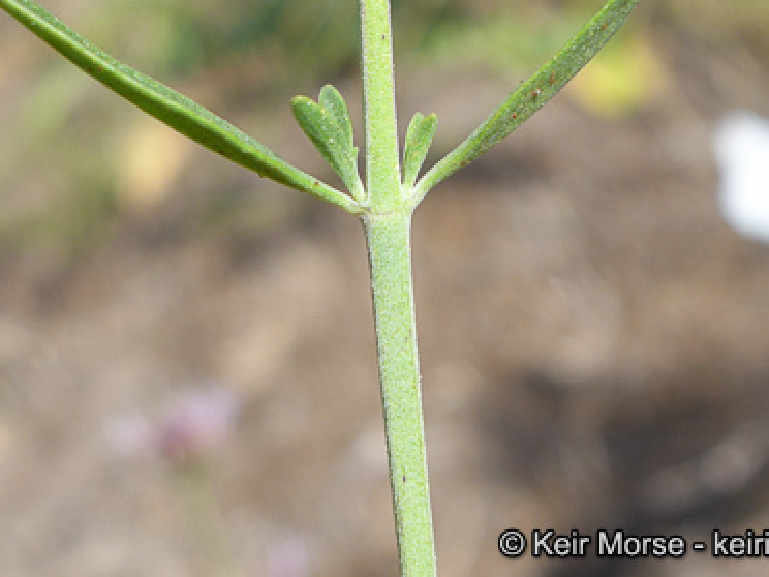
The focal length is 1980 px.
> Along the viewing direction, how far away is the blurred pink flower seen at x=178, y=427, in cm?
Looks like 21.3 cm.
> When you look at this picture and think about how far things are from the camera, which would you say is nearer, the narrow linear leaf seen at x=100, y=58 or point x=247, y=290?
The nearer one is the narrow linear leaf seen at x=100, y=58.
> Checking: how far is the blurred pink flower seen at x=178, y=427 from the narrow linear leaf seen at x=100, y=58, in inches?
approx 4.5 in
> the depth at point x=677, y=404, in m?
Looks like 0.245 m.
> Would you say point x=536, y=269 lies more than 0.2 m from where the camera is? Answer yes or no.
yes
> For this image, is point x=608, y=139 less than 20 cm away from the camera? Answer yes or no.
no
